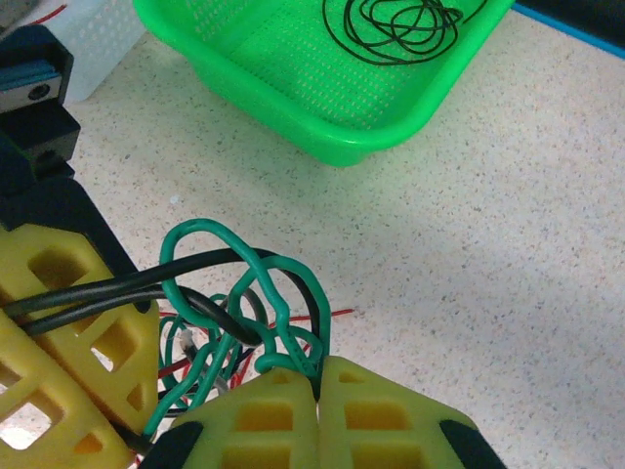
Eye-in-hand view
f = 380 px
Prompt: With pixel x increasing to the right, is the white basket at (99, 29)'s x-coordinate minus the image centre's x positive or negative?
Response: negative

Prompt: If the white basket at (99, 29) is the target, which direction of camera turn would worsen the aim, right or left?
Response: right

